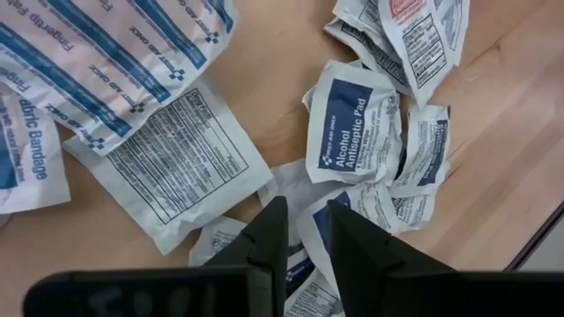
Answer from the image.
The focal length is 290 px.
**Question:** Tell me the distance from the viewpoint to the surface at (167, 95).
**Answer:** 0.089 meters

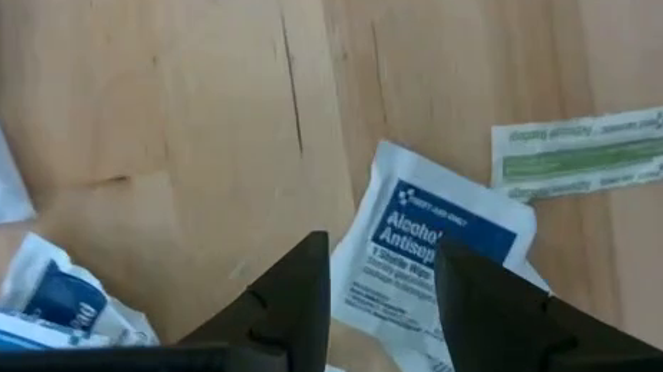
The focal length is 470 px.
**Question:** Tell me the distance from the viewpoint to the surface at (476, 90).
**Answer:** 0.130 meters

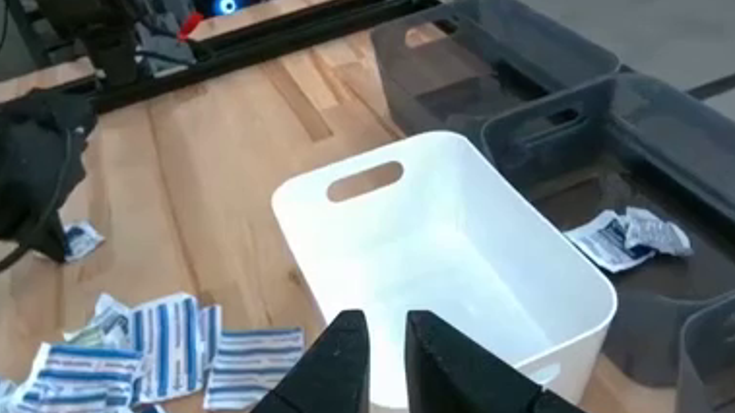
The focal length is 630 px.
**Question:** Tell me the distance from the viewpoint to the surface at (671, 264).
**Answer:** 0.421 meters

